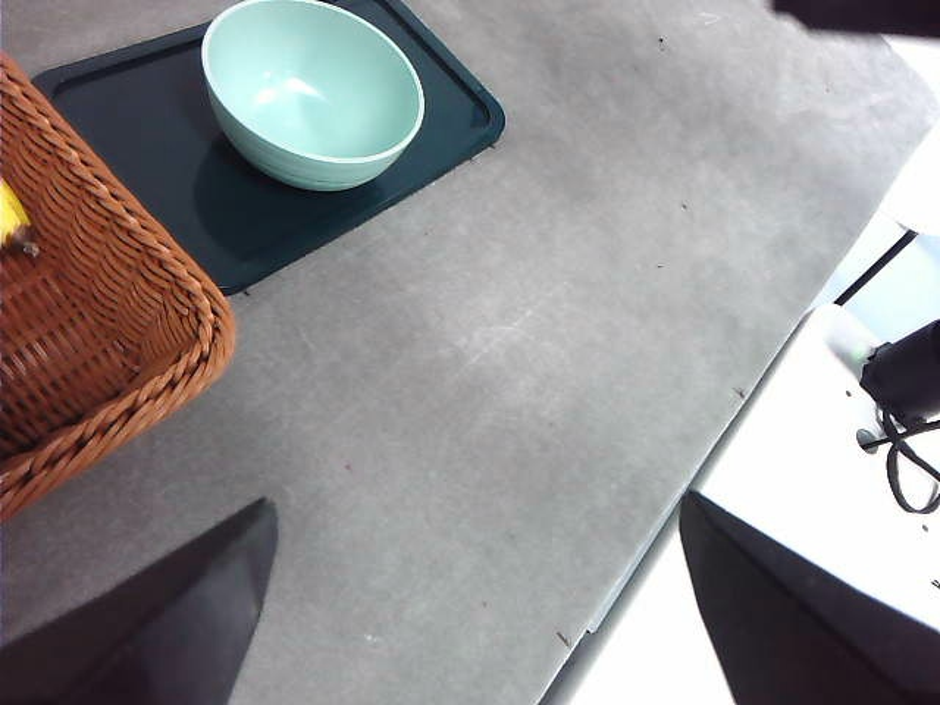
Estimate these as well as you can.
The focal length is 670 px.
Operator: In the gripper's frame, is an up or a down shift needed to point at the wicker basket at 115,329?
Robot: For pointing at the wicker basket at 115,329, the required vertical shift in the gripper frame is down.
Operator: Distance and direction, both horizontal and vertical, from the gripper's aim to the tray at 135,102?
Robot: The offset is 7.9 inches left and 2.8 inches up.
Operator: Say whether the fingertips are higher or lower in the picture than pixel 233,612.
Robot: In the picture, the fingertips appear higher than pixel 233,612.
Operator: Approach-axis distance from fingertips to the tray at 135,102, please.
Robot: 12.2 inches or so.
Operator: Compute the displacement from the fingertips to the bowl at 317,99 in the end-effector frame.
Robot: Move 4.2 inches left, 2.9 inches up and 13.9 inches forward.
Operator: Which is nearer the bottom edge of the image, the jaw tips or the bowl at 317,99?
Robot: The jaw tips are nearer the bottom of the image than the bowl at 317,99.
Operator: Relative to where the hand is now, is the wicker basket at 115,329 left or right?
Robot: Left, as far as I can tell.
